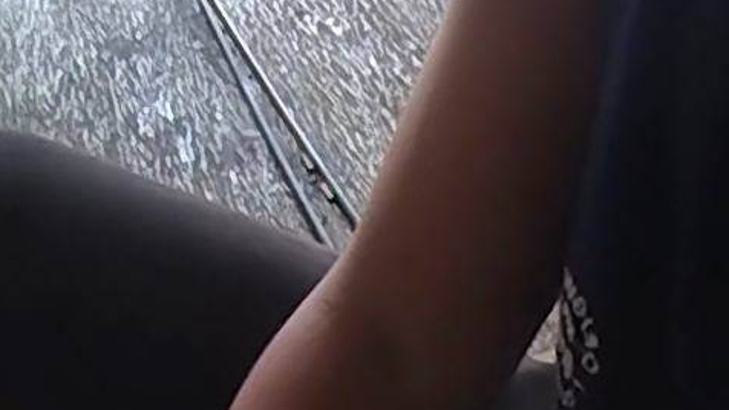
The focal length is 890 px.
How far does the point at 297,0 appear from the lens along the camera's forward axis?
1648mm

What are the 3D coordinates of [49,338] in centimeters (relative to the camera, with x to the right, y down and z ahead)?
(-15.1, 6.4, 41.5)

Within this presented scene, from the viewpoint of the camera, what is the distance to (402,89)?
1.403m

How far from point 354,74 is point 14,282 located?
1068mm

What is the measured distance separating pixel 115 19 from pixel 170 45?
151 millimetres

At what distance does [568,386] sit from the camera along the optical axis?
0.268 metres

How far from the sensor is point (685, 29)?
0.212 meters

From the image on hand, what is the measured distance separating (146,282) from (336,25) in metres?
1.192

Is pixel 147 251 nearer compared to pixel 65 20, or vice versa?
pixel 147 251

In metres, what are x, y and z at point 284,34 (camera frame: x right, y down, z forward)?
(-0.140, -0.292, 1.550)

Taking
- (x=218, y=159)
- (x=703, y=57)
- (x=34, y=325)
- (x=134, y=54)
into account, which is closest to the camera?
(x=703, y=57)

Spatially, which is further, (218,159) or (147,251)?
(218,159)

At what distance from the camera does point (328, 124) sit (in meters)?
1.304

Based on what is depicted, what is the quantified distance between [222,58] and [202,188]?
0.343m

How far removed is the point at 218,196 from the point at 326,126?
0.214 metres

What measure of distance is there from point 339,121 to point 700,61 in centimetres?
111.4

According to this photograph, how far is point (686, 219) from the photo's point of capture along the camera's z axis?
22.6 centimetres

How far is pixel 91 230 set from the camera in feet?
1.384

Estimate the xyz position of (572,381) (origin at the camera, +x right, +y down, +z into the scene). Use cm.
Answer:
(6.2, 5.3, 26.6)

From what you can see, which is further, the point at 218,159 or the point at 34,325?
the point at 218,159

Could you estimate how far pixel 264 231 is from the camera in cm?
42.1

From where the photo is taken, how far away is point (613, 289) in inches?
9.66

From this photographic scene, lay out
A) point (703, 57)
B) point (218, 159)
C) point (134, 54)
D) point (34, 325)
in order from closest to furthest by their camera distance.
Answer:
point (703, 57) < point (34, 325) < point (218, 159) < point (134, 54)
